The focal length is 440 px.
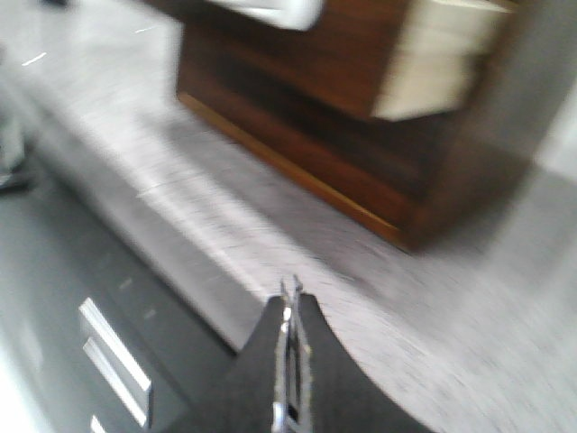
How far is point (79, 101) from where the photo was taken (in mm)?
477

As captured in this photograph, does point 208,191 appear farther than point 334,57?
Yes

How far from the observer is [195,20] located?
31.6 centimetres

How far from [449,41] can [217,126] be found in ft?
0.916

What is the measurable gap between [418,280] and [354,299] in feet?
0.188

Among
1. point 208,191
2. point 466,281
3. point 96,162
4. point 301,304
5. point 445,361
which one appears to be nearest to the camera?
point 301,304

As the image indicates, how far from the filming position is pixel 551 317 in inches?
11.75

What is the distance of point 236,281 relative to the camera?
0.952 ft

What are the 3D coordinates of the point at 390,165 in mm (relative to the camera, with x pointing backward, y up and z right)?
(-326, 31, 73)

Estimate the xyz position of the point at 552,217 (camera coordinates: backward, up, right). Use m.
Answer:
(-0.442, -0.011, 0.258)

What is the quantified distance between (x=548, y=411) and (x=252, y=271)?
0.179 meters

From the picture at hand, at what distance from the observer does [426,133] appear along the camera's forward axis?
0.302 metres

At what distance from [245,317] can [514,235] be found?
0.834 ft

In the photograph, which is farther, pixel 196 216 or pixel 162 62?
pixel 162 62

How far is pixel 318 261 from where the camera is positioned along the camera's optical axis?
12.08 inches

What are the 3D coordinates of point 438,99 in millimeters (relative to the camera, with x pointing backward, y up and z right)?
(-270, 65, 89)

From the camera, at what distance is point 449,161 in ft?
0.972

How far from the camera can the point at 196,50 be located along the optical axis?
470mm

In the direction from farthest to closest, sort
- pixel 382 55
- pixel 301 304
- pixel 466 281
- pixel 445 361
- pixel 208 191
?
pixel 208 191 > pixel 466 281 > pixel 445 361 > pixel 382 55 > pixel 301 304

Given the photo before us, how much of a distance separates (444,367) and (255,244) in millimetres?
142

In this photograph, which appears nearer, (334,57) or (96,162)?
(334,57)

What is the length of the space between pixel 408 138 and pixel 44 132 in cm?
40.2

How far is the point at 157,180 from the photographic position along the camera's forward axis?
0.364m
